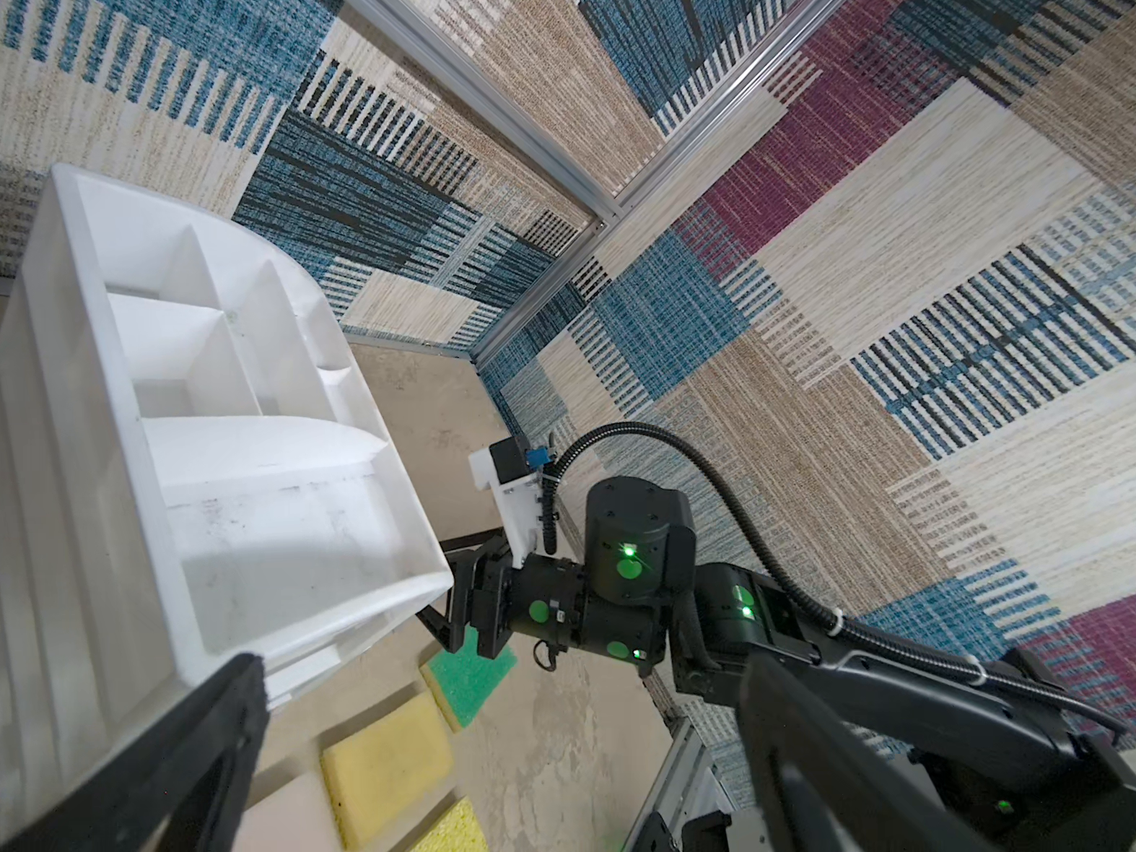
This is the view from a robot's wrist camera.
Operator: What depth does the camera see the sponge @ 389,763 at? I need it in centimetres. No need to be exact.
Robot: It's roughly 42 centimetres from the lens.
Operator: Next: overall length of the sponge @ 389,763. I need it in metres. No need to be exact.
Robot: Roughly 0.12 metres at its longest.
